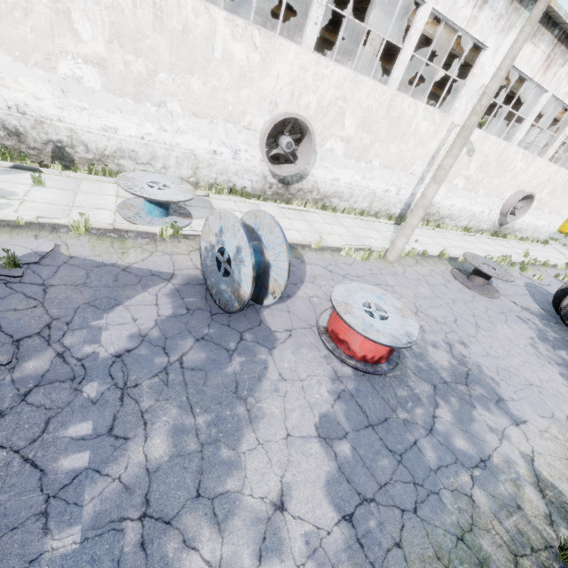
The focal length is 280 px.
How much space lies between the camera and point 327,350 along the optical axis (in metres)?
6.12

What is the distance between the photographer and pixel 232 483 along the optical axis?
363 centimetres

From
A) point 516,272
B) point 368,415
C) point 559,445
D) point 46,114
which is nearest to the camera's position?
point 368,415

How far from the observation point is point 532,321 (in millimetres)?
10625

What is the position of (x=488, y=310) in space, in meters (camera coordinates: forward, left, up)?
(10.28, -7.41, -0.95)

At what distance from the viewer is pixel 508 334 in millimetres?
9234

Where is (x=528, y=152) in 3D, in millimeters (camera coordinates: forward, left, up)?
(17266, -14865, 8012)

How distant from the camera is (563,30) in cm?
1280

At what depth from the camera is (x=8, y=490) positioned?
2.98 meters

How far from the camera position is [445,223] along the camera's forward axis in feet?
57.8

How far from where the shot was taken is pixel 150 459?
3.58 m

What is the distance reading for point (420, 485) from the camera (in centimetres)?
434

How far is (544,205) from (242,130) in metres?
23.8

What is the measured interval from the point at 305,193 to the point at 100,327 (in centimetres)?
1049

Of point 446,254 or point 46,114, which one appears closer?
point 46,114

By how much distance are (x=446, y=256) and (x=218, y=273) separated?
1204cm

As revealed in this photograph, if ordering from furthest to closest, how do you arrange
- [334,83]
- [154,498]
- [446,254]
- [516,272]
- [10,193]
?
1. [516,272]
2. [446,254]
3. [334,83]
4. [10,193]
5. [154,498]

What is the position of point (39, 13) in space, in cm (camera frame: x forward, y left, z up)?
(711, 612, 677)

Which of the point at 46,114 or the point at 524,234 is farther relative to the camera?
the point at 524,234

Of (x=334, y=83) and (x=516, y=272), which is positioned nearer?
(x=334, y=83)

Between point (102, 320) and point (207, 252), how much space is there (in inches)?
92.2

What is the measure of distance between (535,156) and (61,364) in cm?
2475

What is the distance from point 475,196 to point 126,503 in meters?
21.6
